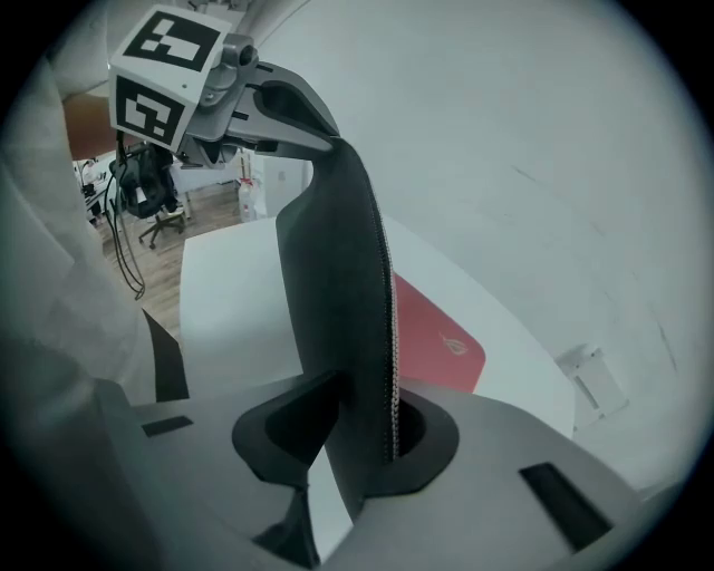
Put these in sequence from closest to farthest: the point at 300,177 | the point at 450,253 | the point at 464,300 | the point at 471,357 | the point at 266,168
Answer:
the point at 471,357, the point at 464,300, the point at 450,253, the point at 266,168, the point at 300,177

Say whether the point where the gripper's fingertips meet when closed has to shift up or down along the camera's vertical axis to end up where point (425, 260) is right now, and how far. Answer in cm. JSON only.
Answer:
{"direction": "up", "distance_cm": 12.1}

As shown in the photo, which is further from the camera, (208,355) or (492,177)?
(492,177)

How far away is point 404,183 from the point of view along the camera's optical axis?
1.925 ft

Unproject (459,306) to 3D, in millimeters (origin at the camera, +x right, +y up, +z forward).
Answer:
(225, -45, 333)

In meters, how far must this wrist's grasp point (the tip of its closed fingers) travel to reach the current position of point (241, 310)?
0.219

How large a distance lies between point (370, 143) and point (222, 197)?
101.36 inches

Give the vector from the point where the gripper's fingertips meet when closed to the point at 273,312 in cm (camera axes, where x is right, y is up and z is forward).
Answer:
(-12.2, 1.0, 14.2)

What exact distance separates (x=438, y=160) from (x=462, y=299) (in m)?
0.473

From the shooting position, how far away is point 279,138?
0.106 m

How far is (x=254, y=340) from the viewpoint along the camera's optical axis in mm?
213

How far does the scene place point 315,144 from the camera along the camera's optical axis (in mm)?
124

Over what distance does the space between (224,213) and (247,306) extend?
229.1 centimetres

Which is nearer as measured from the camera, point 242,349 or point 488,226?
point 242,349

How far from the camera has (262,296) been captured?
0.263m

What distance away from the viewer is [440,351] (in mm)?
244

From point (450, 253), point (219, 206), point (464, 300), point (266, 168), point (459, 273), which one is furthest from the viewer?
point (219, 206)

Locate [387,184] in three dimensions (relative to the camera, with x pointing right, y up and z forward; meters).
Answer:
(0.134, 0.425, 0.641)

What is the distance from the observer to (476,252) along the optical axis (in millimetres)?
486

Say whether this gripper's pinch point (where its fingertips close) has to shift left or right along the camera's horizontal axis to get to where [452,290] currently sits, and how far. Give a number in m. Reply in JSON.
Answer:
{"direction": "right", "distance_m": 0.235}

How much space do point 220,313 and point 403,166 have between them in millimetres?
728

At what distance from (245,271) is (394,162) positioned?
2.164 ft

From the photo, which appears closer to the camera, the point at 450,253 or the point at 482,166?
the point at 482,166

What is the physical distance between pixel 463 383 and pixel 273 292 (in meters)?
0.340

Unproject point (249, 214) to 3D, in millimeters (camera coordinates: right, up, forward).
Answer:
(-1092, 727, 1487)

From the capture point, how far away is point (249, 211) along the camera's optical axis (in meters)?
1.456

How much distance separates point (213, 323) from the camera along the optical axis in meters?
0.212
